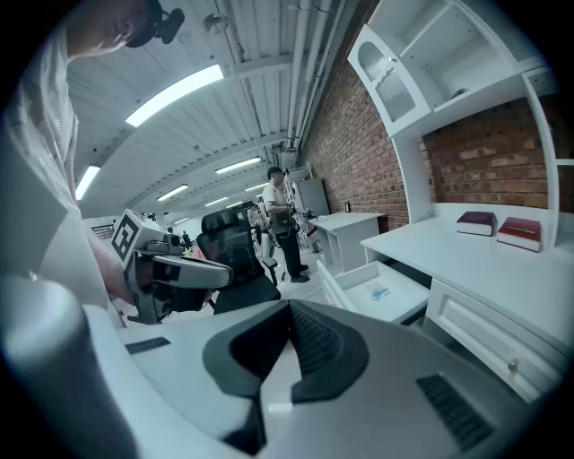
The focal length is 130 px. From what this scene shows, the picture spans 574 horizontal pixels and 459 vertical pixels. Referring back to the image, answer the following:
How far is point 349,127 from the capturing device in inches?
49.93

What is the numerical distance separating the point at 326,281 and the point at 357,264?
940mm

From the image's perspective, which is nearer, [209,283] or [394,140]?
[209,283]

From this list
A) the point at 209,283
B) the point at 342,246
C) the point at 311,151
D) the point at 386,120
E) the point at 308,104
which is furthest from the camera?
the point at 311,151

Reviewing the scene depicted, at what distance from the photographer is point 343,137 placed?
4.806 feet

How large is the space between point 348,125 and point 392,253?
157.3 centimetres

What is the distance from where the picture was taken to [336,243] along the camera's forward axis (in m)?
1.52

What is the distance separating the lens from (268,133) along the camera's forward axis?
2.73 meters

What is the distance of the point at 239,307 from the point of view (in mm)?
831

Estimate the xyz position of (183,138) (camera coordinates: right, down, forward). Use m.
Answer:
(-1.933, -1.675, 1.809)

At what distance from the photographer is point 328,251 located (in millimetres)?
2069

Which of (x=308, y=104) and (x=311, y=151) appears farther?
(x=311, y=151)

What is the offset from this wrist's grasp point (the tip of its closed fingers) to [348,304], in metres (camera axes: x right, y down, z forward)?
(0.161, 0.140, 0.202)

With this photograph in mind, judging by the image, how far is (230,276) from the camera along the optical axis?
16.1cm

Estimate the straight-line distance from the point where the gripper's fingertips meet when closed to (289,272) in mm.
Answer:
1965

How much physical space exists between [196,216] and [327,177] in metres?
3.89

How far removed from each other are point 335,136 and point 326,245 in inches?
63.35

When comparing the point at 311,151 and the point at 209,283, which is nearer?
the point at 209,283

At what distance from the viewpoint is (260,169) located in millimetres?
3847

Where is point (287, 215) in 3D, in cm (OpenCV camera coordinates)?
(-2.3, -18.9, 177.1)

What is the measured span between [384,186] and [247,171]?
3.72 meters

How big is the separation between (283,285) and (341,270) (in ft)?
2.83

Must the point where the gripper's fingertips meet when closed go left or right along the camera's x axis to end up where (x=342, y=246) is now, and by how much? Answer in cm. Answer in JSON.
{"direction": "right", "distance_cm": 50.8}

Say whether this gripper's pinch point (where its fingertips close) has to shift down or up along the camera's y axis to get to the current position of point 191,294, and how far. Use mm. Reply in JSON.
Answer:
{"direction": "down", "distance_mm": 39}

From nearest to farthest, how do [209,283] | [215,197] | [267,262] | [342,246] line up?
[209,283]
[267,262]
[342,246]
[215,197]

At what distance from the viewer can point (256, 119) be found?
2.12 m

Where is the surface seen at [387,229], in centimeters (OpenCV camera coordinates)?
(102.1, -1.0, 123.3)
